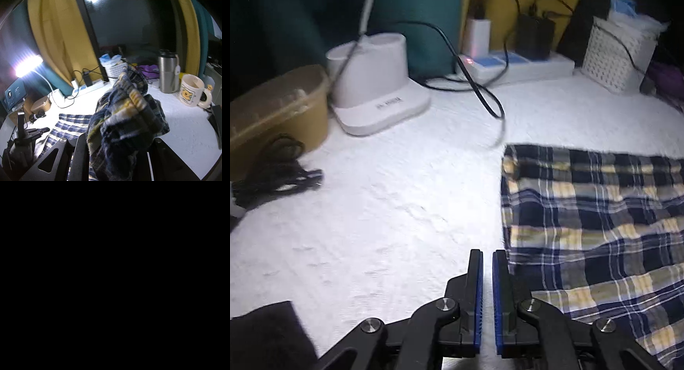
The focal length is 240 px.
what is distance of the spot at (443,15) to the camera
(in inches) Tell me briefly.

8.7 inches or so.

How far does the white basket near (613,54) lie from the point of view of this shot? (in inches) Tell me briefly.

11.1 inches or so.

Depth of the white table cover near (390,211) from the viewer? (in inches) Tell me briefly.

It's roughly 6.4 inches from the lens.

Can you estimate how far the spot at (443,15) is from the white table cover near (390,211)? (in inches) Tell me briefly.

It's about 8.5 inches.

